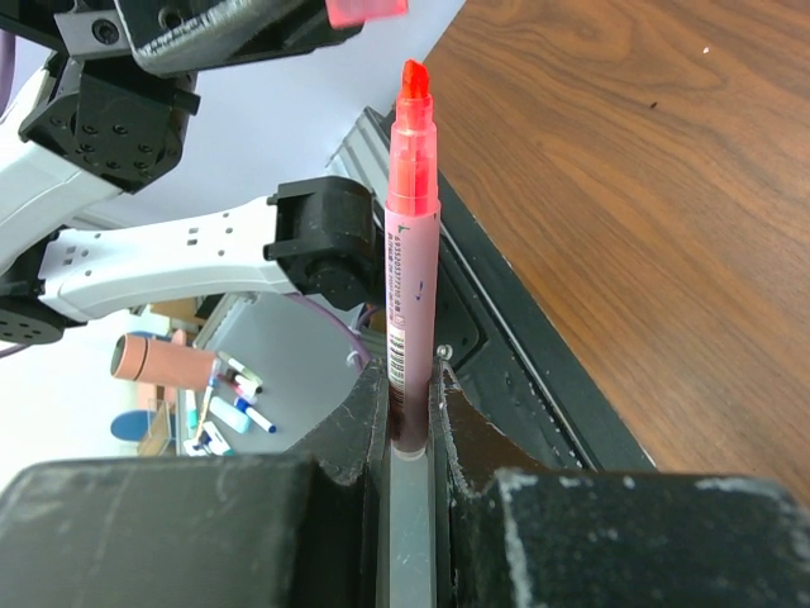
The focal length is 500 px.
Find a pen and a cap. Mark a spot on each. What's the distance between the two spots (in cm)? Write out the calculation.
Pen: pixel (411, 203), depth ≈ 9.4 cm
Cap: pixel (344, 19), depth ≈ 8.1 cm
Offset in the image plane ≈ 2.9 cm
Depth offset = 9.4 - 8.1 = 1.3 cm
Straight-line distance = sqrt(offset in the image plane^2 + depth offset^2) = sqrt(2.9^2 + 1.3^2) = 3.2 cm
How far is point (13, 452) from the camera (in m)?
2.057
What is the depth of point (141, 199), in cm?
61.9
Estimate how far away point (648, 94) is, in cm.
34.7
